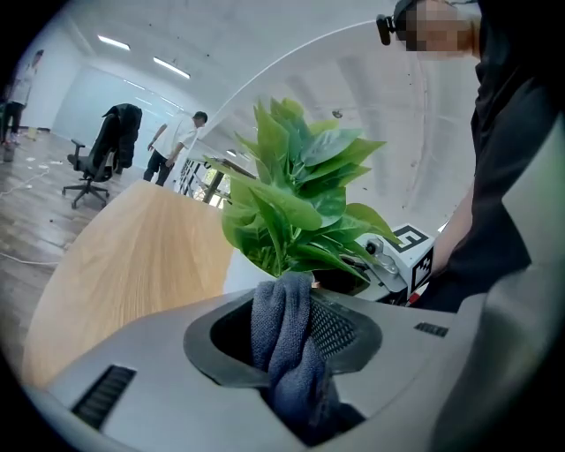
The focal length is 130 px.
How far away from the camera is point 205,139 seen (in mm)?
5266

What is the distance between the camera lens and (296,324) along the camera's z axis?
0.07 meters

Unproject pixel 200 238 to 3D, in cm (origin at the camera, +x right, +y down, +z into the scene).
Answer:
(-19.6, 3.2, 29.7)

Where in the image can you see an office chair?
[96,162]

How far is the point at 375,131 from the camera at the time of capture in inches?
94.16

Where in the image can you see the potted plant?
(295, 207)

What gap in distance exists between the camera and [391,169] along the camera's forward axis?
320.3 cm

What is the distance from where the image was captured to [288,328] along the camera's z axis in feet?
0.24

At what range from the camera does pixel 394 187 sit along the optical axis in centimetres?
388.4

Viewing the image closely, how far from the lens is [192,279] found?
0.581 feet

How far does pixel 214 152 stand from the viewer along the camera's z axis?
5685 millimetres
